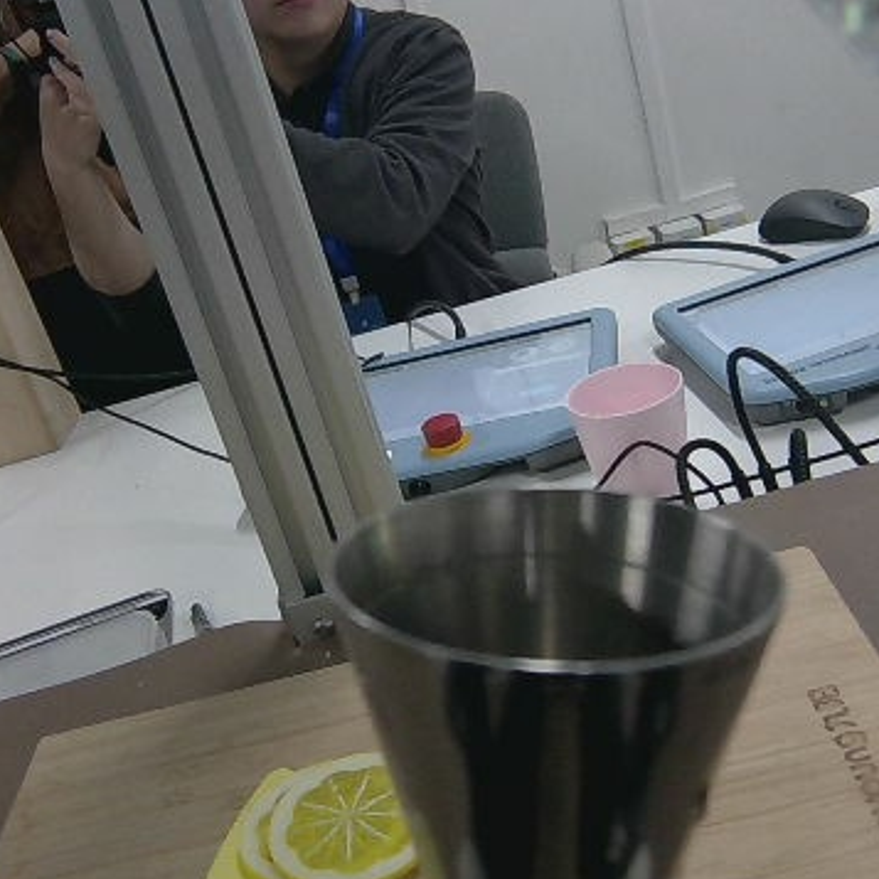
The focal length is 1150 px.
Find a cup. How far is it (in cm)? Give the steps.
Position in the image: (624, 402)
Opposite edges: (577, 429), (685, 429)
Apparent size = 685 - 577 = 108 px
Real size: about 6.7 cm
Distance = focal length * real size / apparent size = 1150 * 6.7 / 108 = 71.3 cm
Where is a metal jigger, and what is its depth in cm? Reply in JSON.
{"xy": [518, 634], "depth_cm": 13.5}
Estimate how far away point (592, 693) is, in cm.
10.4
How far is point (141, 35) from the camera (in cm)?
42.0
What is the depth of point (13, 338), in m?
1.12
